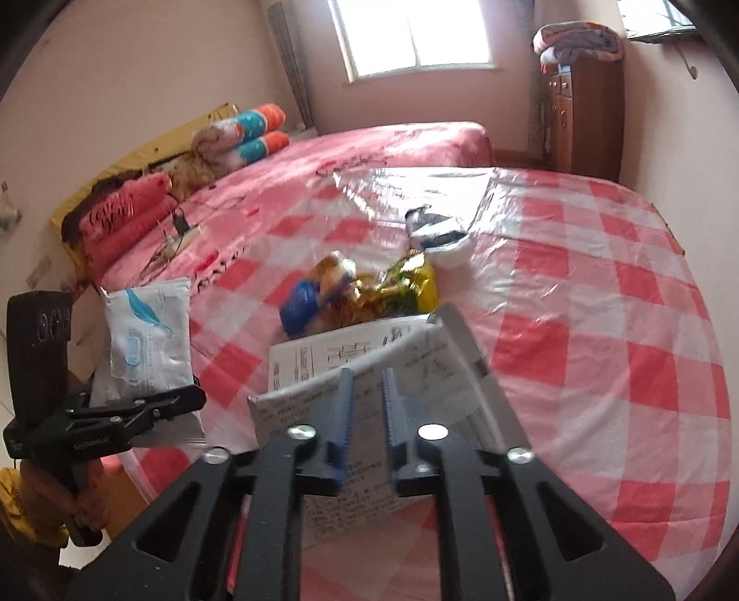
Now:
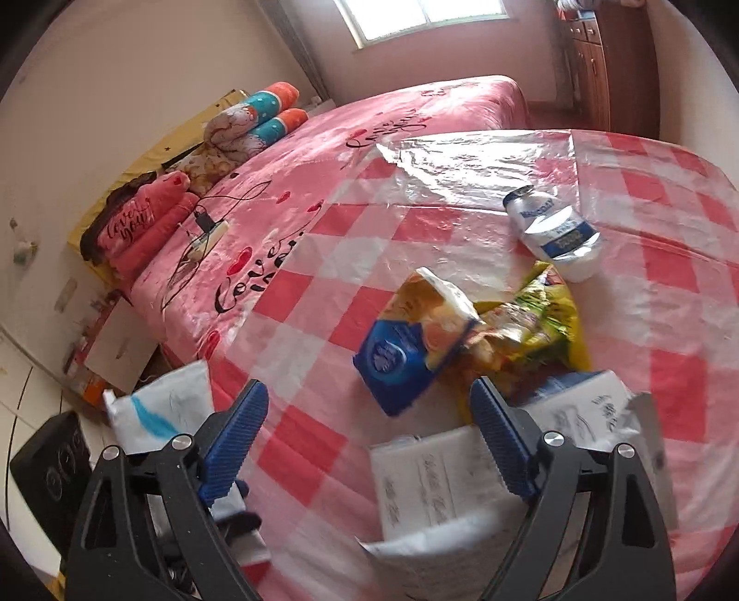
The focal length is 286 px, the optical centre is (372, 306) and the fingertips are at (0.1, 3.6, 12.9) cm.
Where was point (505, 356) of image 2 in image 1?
[368, 298]
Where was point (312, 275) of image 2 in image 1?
[262, 263]
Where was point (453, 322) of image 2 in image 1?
[337, 275]
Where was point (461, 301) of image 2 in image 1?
[347, 265]
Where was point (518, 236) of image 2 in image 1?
[409, 238]
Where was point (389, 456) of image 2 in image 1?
[280, 349]
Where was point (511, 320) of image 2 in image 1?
[379, 281]
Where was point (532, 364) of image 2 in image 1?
[390, 309]
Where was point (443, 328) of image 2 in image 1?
[332, 280]
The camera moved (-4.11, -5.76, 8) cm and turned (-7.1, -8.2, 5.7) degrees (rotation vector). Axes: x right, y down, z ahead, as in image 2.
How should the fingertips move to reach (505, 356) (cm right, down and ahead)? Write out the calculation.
In image 1: (368, 298)
Lens distortion: too large to triangulate
Estimated depth ~ 13.0 cm
Right of the camera ~ 6.7 cm
Down from the camera ~ 2.5 cm
Offset = (right, down, depth) - fingertips = (6.7, 2.5, 13.0) - (0.1, 3.6, 12.9) = (6.6, -1.1, 0.1) cm
Between the fingers? no
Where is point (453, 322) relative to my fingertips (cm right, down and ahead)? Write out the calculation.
In image 1: (337, 275)
Lens distortion: small
Corrected for the turn = (337, 275) rotated by (7.1, 8.2, -5.7) degrees = (373, 241)
Disparity in y = 241 - 322 = -81 px
Pixels from centre = 241 - 306 = -65 px
Depth = (focal length * move down - pixels from centre * move ahead) / disparity = (286 * (-5.76) - (-65) * 8) / (-81) = (-1647.36 - (-520)) / (-81) = -1127.36 / (-81) = 13.9 cm
Right of the camera = (x - centre x) * depth / focal length = (453 - 372) * 13.9 / 286 = 3.9 cm
Down from the camera = (y - centre y) * depth / focal length = (322 - 306) * 13.9 / 286 = 0.8 cm
Offset = (right, down, depth) - fingertips = (3.9, 0.8, 13.9) - (0.1, 3.6, 12.9) = (3.8, -2.8, 1.0) cm
Between the fingers? no
